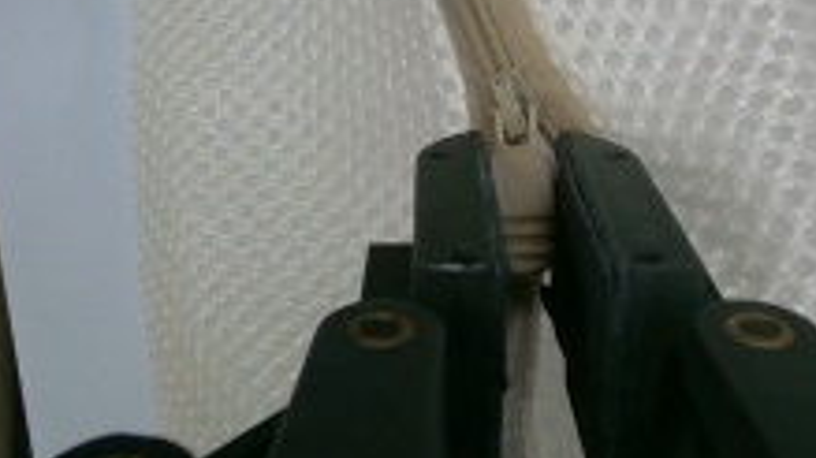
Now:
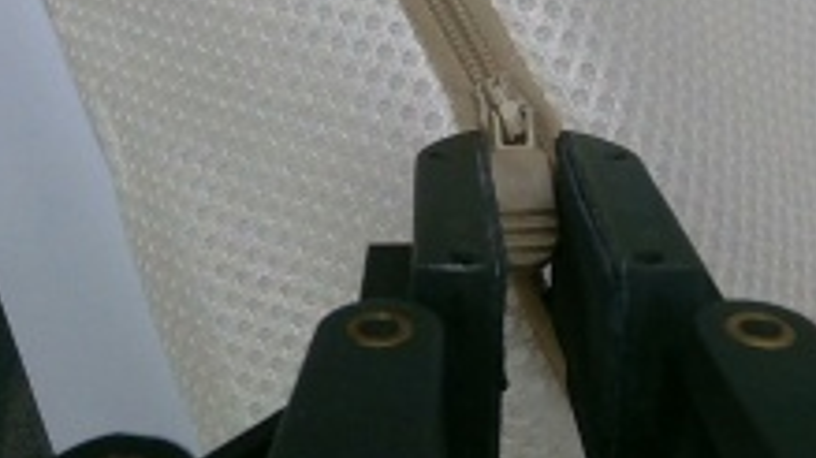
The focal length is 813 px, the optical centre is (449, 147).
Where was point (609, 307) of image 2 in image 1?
on the gripper
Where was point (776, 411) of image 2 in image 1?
on the gripper
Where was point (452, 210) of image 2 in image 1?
on the gripper
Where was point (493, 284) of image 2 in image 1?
on the gripper
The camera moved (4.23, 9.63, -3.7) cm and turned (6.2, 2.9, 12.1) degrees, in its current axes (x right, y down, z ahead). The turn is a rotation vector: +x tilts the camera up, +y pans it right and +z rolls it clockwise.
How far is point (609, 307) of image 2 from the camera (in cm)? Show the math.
Same point in image 1: it moves with the camera, so can't triangulate
Estimated depth: about 7.4 cm
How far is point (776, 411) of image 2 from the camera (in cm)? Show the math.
Same point in image 1: it moves with the camera, so can't triangulate
Estimated depth: about 5.9 cm
